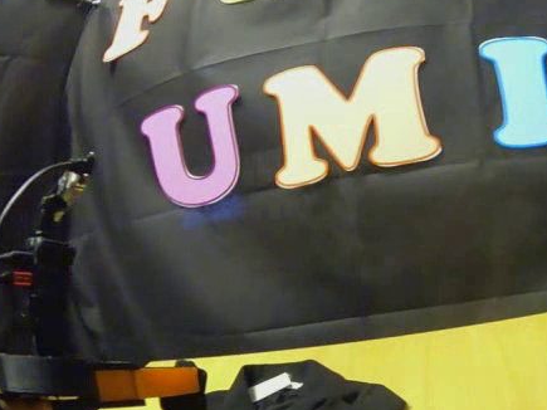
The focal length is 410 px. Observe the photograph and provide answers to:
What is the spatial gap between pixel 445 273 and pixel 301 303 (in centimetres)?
34.8

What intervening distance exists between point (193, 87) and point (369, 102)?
0.466m

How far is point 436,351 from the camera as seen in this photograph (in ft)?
1.837

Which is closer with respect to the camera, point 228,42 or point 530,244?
point 530,244

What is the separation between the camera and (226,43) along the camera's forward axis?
101.2 centimetres

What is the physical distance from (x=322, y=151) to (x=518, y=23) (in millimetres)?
540

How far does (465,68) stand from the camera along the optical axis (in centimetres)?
79.1

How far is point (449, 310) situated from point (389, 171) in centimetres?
37.6

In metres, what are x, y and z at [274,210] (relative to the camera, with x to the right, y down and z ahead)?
(0.004, 0.014, 0.966)

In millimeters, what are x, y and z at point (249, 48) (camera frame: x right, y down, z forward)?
(-107, -441, 990)

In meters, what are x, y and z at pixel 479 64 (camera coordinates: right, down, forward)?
(0.388, -0.364, 0.779)

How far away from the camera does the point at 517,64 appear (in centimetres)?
74.6

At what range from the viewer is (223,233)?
101.9 centimetres

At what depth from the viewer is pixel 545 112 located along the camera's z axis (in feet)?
2.376

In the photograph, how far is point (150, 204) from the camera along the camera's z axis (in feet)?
3.570

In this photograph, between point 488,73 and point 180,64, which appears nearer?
point 488,73

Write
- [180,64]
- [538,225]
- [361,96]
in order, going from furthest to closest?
[180,64]
[361,96]
[538,225]

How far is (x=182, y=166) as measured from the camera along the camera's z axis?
1.050m

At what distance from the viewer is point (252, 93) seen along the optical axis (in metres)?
0.981

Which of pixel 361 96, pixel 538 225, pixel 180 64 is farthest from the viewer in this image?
pixel 180 64

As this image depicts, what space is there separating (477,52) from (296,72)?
1.305 ft

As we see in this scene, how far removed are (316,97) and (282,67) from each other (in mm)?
134
